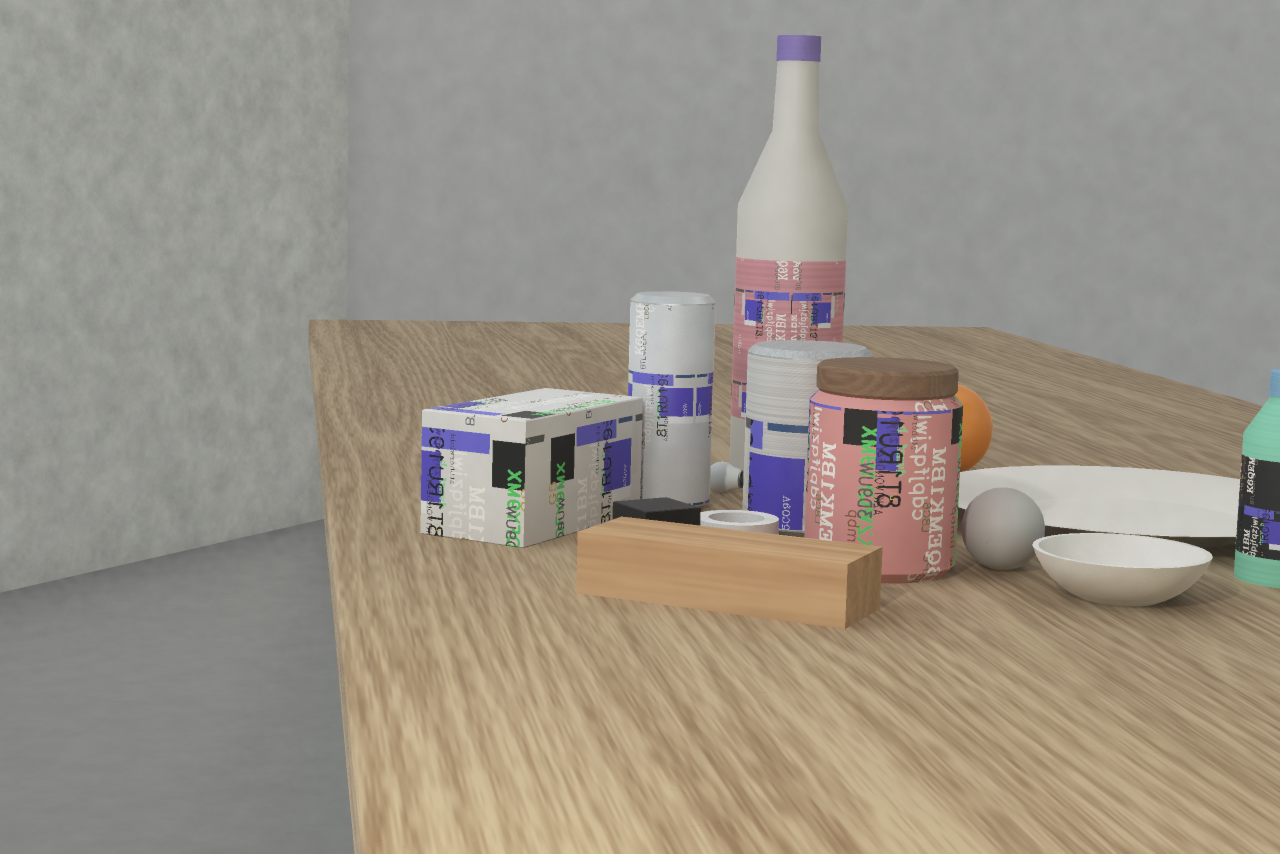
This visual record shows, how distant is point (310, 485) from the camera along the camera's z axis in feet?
16.196

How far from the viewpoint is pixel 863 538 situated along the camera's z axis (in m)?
1.082

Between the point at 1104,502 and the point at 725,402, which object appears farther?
the point at 725,402

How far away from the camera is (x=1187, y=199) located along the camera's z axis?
3937 millimetres

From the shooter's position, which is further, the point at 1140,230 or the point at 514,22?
the point at 514,22

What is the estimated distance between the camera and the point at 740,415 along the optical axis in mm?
1419

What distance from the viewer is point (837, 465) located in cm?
108.5

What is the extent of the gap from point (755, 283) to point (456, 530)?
329mm

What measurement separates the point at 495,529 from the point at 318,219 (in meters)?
3.809

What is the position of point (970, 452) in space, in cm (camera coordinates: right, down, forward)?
(22.9, 1.8, 142.6)

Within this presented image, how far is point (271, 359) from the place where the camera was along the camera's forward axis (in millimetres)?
4770

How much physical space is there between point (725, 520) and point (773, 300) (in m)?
0.259

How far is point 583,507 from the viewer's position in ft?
3.964

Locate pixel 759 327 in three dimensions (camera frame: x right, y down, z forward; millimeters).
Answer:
(81, -68, 1400)

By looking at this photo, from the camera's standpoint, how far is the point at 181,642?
3.765 meters

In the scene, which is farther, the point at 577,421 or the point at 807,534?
the point at 577,421

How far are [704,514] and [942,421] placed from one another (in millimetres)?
160
